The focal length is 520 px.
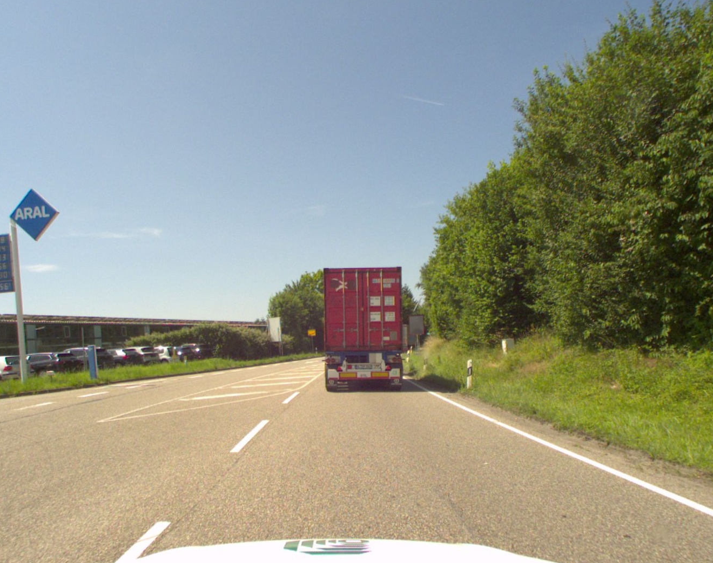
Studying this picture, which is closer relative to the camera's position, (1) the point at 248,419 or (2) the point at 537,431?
(2) the point at 537,431

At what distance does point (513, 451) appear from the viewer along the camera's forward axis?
23.5 ft

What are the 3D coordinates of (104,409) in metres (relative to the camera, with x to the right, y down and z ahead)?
(-6.36, 3.18, 12.46)

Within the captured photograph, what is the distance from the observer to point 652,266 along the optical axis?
1290 cm

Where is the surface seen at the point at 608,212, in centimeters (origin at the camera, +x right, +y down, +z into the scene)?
(611, -160, 1361)

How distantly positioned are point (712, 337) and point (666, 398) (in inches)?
90.7

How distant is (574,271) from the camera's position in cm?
1516

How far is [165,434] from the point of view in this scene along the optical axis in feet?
28.5

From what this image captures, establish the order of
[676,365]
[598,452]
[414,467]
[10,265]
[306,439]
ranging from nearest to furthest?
[414,467] < [598,452] < [306,439] < [676,365] < [10,265]

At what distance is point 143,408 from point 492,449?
29.4ft

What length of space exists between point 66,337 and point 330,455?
50.2 meters

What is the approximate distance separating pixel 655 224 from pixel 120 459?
11674mm

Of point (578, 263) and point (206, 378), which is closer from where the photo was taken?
point (578, 263)

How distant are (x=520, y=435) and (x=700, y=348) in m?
6.36

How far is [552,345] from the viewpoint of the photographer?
1899cm

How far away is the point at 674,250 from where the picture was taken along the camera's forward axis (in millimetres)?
12212

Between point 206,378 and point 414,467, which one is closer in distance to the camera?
point 414,467

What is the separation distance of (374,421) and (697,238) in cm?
772

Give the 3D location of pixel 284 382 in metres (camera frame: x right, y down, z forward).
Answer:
(-2.98, 4.08, 20.76)

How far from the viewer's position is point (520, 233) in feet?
68.3

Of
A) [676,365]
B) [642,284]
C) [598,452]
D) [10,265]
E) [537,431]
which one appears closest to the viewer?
[598,452]

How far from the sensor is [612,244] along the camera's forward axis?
45.7ft

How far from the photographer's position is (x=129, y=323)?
53729 mm
